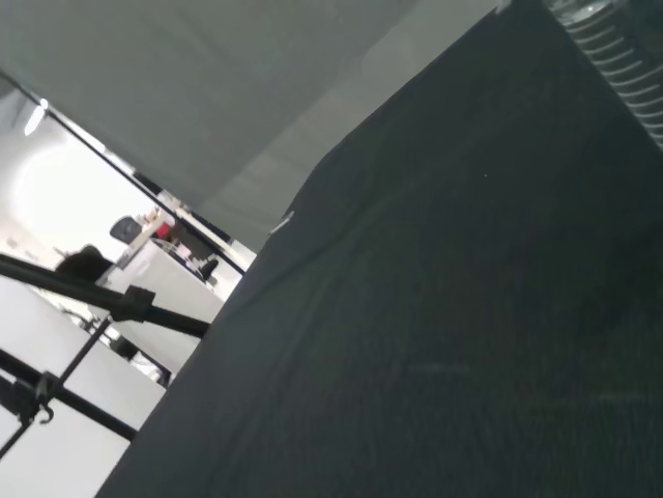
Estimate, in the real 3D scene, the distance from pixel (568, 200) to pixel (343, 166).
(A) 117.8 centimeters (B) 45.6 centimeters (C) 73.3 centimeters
B
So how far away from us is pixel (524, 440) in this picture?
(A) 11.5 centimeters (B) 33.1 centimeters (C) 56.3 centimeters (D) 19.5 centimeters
D
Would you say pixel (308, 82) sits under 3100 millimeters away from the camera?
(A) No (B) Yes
B
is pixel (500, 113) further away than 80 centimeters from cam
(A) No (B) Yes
A
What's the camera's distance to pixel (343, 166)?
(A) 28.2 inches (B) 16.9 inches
A
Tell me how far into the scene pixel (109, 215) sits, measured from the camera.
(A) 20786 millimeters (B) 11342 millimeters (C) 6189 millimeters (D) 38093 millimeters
C
